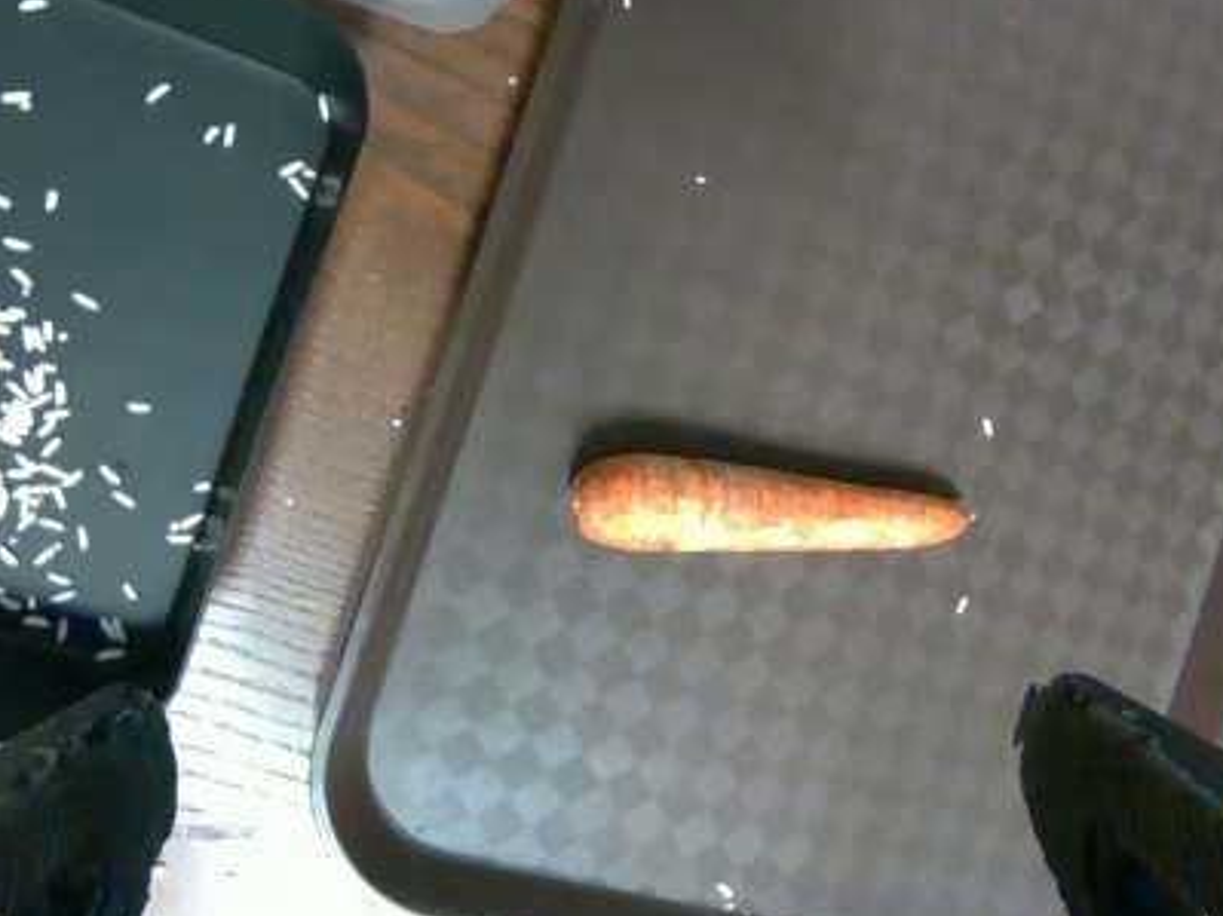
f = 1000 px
<question>gripper aperture needed for the carrot in cm?</question>
<answer>I'd estimate 2.3 centimeters.</answer>
<question>Estimate the camera's range to the carrot. Report lengths in cm.</question>
<answer>Its depth is about 28.2 centimeters.</answer>
